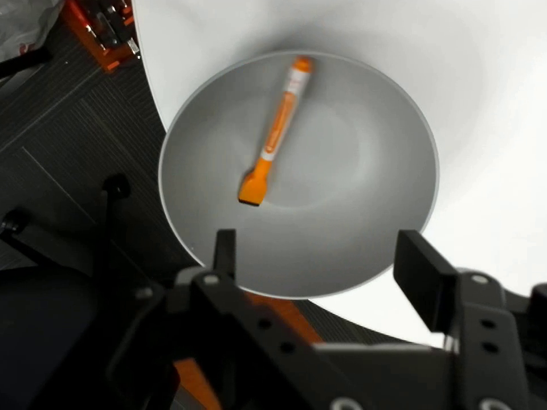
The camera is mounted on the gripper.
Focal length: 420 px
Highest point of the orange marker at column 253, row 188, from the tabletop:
24 mm
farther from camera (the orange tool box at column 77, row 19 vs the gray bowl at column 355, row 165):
The orange tool box
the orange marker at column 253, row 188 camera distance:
333 mm
